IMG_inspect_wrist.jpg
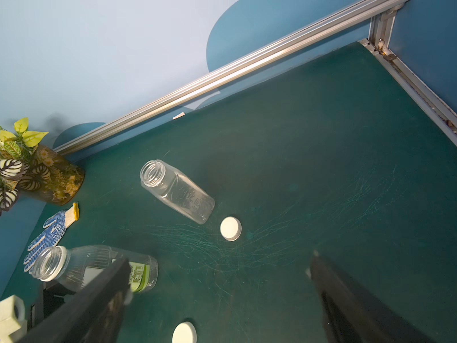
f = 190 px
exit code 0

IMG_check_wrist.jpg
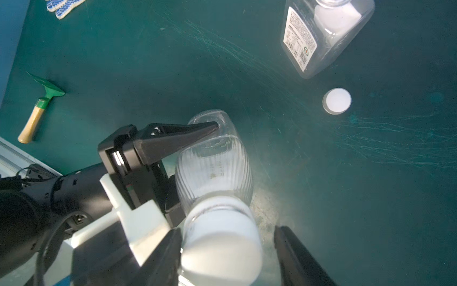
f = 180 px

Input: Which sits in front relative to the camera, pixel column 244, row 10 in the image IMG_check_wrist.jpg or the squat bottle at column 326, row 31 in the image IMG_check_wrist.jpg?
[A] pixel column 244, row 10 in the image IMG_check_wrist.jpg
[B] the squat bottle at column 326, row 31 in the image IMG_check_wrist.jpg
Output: [B] the squat bottle at column 326, row 31 in the image IMG_check_wrist.jpg
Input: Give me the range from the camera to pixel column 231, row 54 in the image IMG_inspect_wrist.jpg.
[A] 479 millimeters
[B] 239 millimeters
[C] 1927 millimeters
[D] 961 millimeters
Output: [A] 479 millimeters
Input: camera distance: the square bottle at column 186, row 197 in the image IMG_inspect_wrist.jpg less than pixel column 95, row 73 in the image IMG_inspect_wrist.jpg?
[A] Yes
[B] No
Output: [A] Yes
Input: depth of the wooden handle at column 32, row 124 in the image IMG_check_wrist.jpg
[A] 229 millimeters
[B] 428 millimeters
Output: [B] 428 millimeters
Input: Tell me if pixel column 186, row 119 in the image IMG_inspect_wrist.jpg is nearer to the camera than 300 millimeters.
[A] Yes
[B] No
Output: [B] No
